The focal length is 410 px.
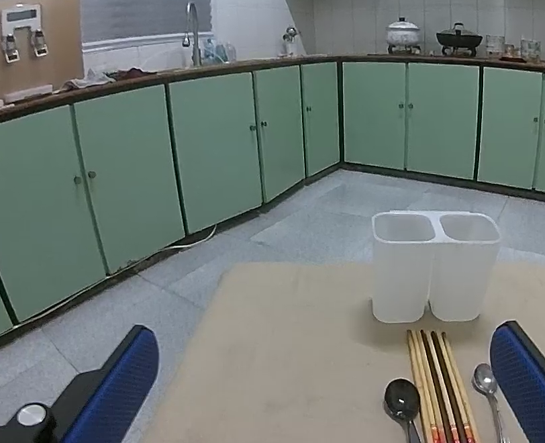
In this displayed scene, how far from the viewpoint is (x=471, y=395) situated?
0.361 meters

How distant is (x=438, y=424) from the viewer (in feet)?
1.087

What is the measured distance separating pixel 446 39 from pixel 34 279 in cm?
248.6

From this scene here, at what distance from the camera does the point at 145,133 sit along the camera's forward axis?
1.556m

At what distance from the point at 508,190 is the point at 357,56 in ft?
4.126

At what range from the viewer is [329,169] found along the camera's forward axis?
107.55 inches

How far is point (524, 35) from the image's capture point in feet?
6.829

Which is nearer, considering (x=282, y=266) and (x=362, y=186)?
(x=282, y=266)

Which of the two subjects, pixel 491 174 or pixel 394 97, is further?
pixel 394 97

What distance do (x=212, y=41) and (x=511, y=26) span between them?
6.333 ft

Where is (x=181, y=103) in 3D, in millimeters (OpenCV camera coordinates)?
(-390, -490, 1650)

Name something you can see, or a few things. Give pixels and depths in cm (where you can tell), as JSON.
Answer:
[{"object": "chopsticks", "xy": [448, 413], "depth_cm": 34.2}, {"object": "black spoon", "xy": [407, 415], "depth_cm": 34.4}, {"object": "metal spoon", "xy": [485, 380]}, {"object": "white holder", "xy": [435, 264], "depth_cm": 44.0}]

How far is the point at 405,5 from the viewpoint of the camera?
2.528 meters

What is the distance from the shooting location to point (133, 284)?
1586mm

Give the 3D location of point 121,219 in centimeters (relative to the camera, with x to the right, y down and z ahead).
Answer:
(-60.3, -0.3, 155.7)

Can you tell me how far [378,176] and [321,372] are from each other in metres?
2.302

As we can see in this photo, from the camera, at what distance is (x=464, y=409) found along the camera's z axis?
0.343 m

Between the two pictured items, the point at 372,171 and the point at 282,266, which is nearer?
the point at 282,266
